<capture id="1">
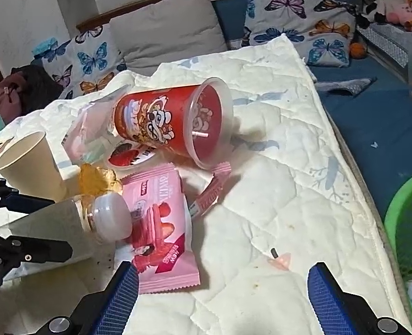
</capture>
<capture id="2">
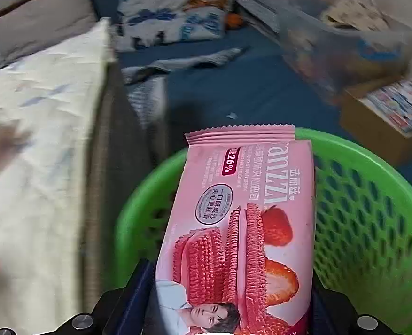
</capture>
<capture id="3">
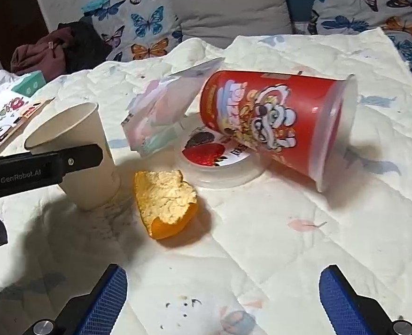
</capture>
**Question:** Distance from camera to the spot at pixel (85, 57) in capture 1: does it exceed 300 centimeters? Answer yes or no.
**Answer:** no

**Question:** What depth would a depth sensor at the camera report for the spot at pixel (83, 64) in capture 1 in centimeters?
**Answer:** Depth: 157.2 centimeters.

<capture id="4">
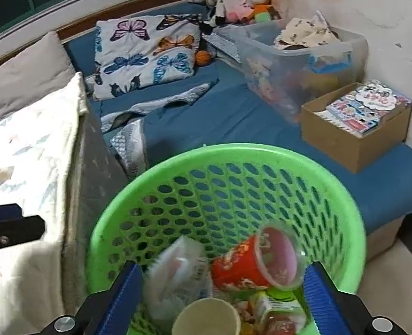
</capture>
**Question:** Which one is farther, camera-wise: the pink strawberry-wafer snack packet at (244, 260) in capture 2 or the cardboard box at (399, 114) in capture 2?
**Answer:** The cardboard box is the farther one.

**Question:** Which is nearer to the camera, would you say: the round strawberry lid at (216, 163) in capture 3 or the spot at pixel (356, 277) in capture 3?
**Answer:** It looks like the spot at pixel (356, 277) in capture 3 is nearer.

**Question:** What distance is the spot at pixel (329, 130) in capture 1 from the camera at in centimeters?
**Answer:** Roughly 31.4 centimeters from the viewpoint.

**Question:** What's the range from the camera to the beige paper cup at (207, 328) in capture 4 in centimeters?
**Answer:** Its depth is about 27.9 centimeters.

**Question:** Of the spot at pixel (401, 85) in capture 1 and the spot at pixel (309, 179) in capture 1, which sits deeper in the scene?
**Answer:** The spot at pixel (401, 85) in capture 1 sits farther back.

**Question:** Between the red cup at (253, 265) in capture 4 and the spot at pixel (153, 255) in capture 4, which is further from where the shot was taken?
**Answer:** That would be the spot at pixel (153, 255) in capture 4.

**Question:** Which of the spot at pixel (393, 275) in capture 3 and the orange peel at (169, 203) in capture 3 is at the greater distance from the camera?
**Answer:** The orange peel at (169, 203) in capture 3 lies farther out.

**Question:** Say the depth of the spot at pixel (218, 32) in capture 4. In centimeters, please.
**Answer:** That's 141.6 centimeters.

